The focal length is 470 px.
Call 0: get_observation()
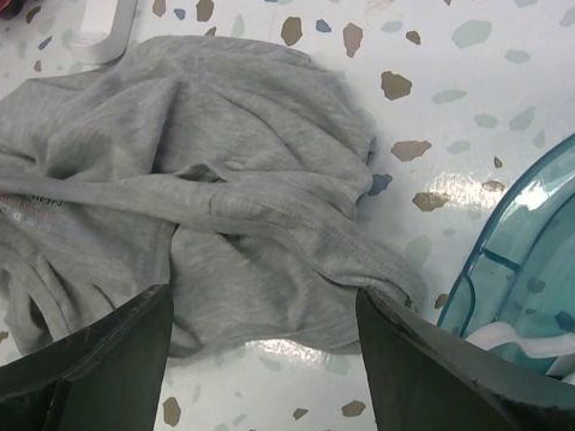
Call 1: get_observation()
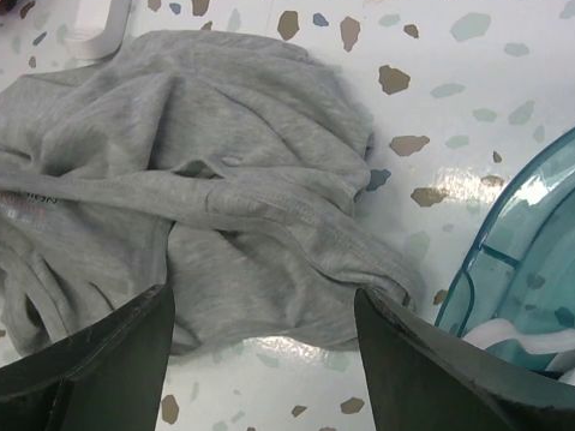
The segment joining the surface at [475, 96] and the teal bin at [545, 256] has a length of 8.9 cm.
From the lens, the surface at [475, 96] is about 25.4 cm away.
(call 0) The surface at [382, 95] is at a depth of 27.7 cm.
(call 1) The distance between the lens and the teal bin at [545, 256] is 23.3 cm.
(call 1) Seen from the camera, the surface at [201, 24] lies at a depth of 32.6 cm.
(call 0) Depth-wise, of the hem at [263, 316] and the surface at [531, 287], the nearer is the surface at [531, 287].
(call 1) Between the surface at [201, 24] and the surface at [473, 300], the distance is 25.8 cm.
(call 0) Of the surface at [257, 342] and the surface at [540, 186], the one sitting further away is the surface at [257, 342].
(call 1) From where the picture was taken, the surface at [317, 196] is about 23.8 cm away.
